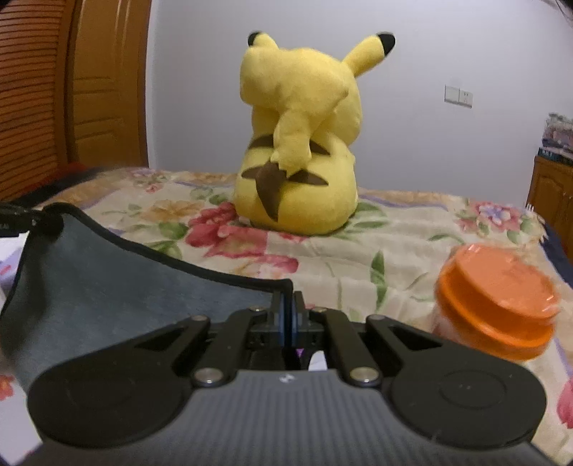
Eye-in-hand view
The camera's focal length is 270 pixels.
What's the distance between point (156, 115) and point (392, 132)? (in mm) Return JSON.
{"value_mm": 1557}

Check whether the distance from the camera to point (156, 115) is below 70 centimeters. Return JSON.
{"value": false}

